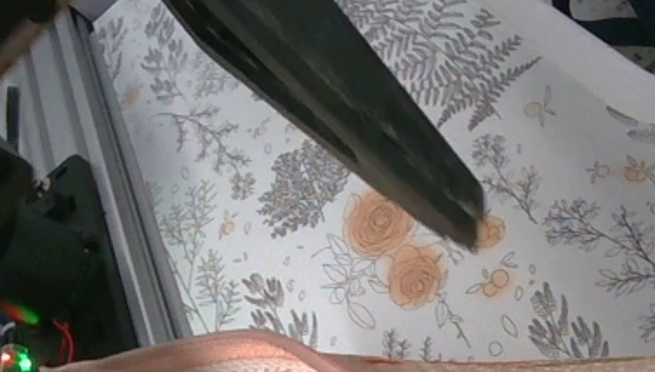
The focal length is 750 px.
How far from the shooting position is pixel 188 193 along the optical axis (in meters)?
0.46

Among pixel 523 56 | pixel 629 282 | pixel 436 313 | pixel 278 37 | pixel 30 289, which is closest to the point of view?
pixel 278 37

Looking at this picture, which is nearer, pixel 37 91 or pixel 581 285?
pixel 581 285

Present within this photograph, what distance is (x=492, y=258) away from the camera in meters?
0.33

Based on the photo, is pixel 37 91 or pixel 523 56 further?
pixel 37 91

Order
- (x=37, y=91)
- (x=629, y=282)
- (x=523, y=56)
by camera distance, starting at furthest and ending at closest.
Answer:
1. (x=37, y=91)
2. (x=523, y=56)
3. (x=629, y=282)

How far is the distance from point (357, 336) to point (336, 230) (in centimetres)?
6.3

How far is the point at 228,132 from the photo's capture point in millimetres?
472

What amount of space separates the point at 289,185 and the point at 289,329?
0.09m

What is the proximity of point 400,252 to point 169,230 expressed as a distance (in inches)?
6.52

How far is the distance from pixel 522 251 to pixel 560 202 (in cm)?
2.7

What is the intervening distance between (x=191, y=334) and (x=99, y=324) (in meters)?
0.06

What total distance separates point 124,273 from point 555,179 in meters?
0.26

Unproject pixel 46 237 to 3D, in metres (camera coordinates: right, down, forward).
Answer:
(-0.157, 0.030, 0.433)

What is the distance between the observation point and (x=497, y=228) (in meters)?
0.33

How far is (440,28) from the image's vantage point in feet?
1.37

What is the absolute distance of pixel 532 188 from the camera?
0.33m

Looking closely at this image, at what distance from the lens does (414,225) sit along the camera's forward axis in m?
0.36

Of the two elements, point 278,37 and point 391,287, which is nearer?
point 278,37

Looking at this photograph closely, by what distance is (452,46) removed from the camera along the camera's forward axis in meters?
0.41

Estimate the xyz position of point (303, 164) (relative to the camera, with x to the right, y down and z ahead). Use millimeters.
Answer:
(-13, -11, 423)

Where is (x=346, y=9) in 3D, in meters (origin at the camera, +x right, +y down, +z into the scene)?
(0.013, -0.106, 0.471)

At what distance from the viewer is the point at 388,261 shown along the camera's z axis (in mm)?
358
